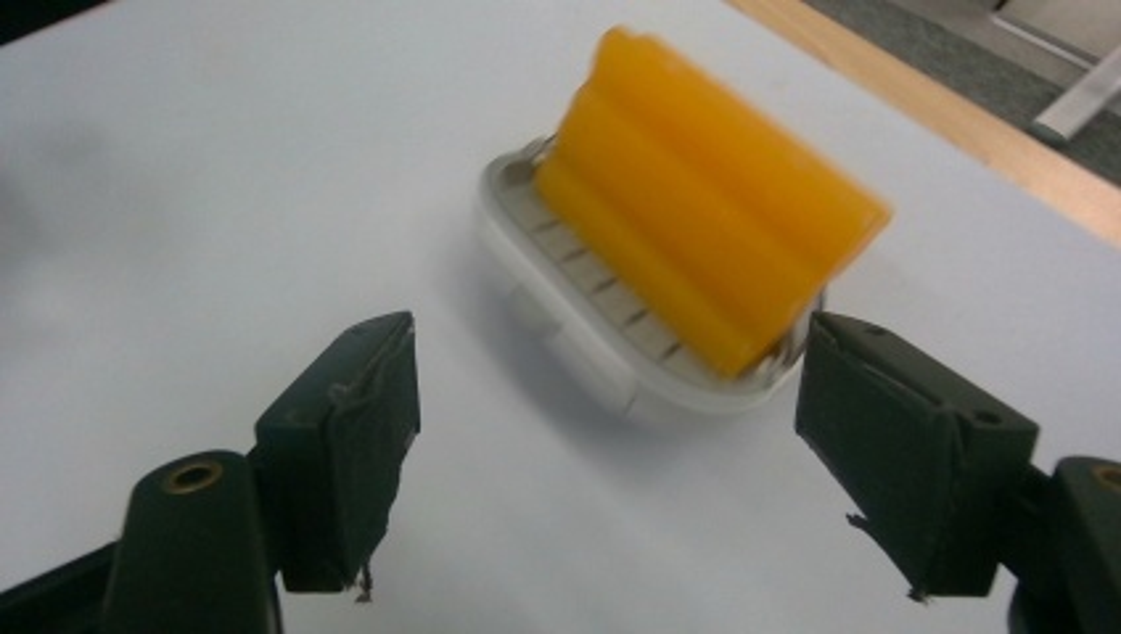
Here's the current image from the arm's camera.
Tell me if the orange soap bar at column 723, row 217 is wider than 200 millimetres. No
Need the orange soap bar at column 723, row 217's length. 107 millimetres
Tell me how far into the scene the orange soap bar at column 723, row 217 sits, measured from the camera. 184 millimetres
